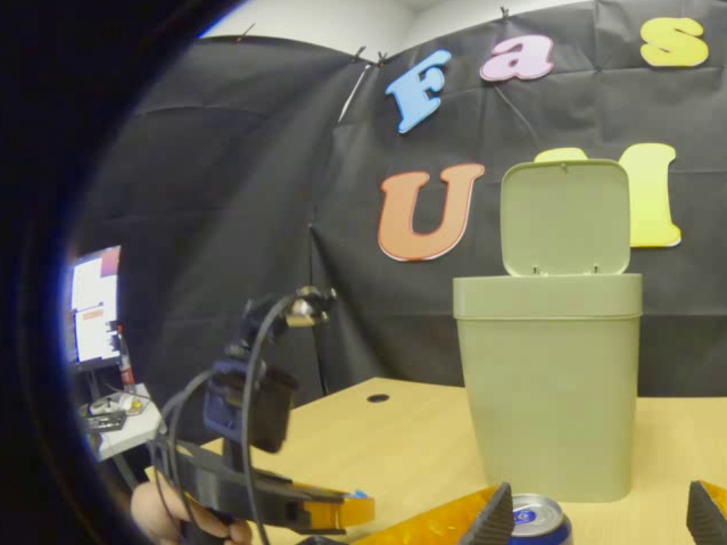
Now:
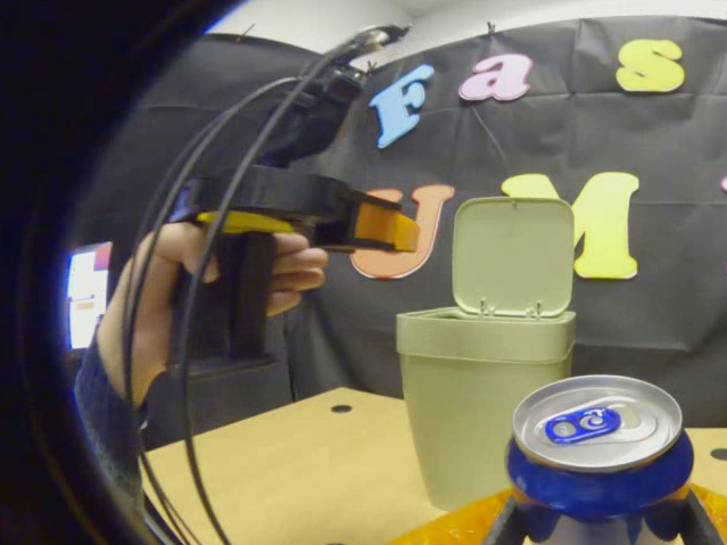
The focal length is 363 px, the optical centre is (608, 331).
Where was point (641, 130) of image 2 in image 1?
[671, 103]
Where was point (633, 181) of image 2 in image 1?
[669, 151]
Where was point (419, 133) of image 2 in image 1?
[441, 116]
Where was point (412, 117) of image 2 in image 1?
[433, 101]
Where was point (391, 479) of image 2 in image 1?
[443, 463]
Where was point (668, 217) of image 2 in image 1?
[707, 185]
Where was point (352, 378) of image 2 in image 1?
[387, 367]
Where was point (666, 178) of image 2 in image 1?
[701, 147]
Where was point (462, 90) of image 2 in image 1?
[483, 71]
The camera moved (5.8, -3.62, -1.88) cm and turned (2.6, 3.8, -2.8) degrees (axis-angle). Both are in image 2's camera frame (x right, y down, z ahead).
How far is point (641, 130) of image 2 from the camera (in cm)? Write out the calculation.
In image 1: (671, 103)
Lens distortion: too large to triangulate
Depth by eye ≈ 79.8 cm
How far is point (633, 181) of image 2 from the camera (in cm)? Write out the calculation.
In image 1: (669, 151)
Lens distortion: too large to triangulate
Depth by eye ≈ 81.7 cm
